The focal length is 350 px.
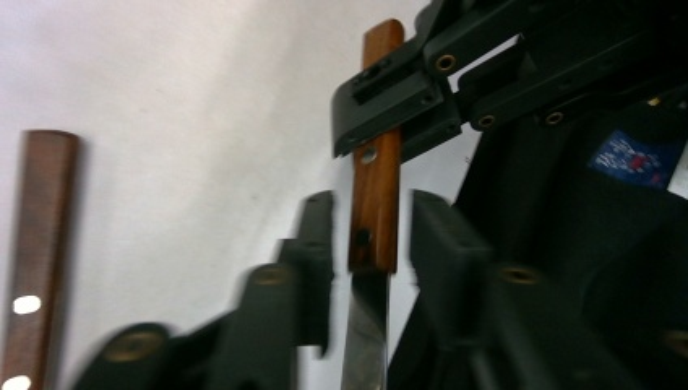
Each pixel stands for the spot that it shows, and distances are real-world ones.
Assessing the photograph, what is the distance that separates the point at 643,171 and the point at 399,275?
0.182 m

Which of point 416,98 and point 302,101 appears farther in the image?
point 302,101

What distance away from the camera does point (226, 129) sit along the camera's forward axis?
15.0cm

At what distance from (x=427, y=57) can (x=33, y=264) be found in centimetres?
14.5

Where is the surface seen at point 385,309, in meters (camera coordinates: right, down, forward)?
(0.011, 0.029, 0.090)

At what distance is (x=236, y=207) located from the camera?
0.149 meters

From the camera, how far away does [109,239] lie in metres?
0.136

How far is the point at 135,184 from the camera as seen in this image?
14.0cm

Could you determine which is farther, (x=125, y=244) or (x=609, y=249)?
(x=609, y=249)

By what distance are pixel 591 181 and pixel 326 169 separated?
0.177 meters

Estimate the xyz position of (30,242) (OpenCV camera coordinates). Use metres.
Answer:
(-0.109, 0.016, 0.122)

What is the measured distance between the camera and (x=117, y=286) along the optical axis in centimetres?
13.6

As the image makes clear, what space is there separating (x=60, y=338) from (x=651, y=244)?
12.40 inches

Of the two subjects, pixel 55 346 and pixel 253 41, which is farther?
pixel 253 41

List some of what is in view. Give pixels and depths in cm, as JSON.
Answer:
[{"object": "brown wooden handle", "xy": [374, 187], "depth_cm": 9.2}, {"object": "steel blade", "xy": [364, 342], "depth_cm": 8.8}]

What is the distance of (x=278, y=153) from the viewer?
155 millimetres

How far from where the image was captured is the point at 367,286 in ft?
0.294

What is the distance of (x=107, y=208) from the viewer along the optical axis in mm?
137
